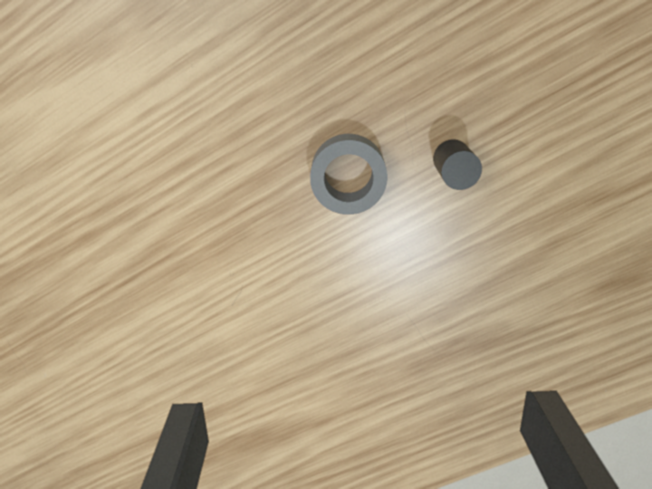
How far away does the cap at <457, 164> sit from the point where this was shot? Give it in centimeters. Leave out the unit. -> 30.4
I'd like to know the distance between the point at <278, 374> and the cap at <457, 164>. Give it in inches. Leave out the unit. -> 8.9
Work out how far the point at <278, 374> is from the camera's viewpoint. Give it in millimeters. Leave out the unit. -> 415
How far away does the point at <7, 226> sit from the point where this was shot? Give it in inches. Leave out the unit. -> 14.3
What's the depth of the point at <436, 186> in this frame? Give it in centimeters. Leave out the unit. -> 34.3
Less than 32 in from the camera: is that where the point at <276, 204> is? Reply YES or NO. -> YES
